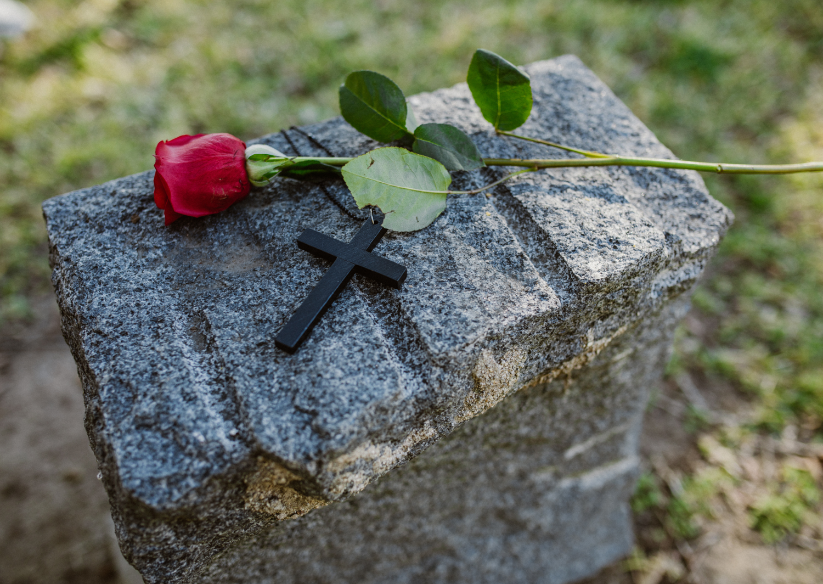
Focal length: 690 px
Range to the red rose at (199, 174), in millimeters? about 320 millimeters
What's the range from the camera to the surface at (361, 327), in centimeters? about 30.5 centimeters
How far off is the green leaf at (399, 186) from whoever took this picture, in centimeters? about 31.8 centimeters
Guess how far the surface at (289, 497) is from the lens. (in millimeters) about 307 millimeters
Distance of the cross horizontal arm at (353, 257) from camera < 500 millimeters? yes
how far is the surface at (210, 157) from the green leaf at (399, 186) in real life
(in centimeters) about 8.9 centimeters
